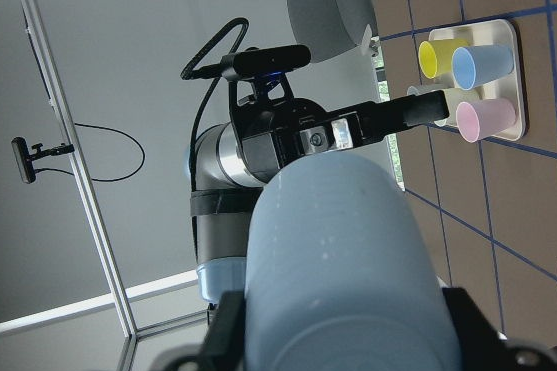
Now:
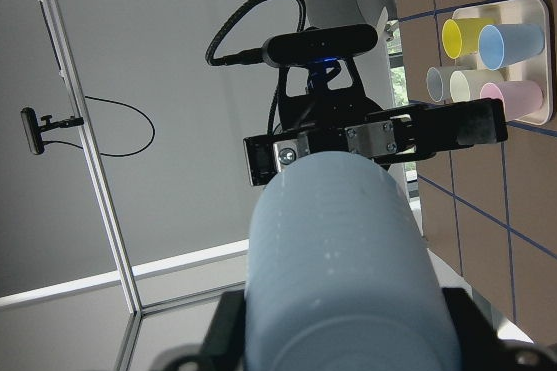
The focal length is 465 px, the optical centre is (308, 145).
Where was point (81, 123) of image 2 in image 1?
[71, 150]
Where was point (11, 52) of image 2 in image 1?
[1, 80]
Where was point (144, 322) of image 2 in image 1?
[139, 345]
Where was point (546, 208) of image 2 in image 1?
[525, 220]
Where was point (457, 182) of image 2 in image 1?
[442, 195]
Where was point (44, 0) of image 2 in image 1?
[32, 32]
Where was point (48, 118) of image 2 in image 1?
[39, 146]
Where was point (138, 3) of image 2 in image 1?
[126, 27]
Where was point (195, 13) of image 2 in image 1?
[183, 35]
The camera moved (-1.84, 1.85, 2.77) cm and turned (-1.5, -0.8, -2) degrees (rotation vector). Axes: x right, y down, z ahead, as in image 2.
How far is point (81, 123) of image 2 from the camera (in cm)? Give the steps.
Match in image 1: (71, 150)
Lens distortion: small
Corrected for the turn = (71, 150) rotated by (1.5, 0.8, 2) degrees = (79, 130)
Disparity in y = 130 - 123 = 7 px, too small to triangulate
Estimated depth ≈ 118.4 cm
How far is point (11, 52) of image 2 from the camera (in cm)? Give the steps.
Match in image 1: (1, 80)
Lens distortion: small
Corrected for the turn = (1, 80) rotated by (1.5, 0.8, 2) degrees = (12, 58)
Disparity in y = 58 - 52 = 6 px, too small to triangulate
Estimated depth ≈ 210.3 cm
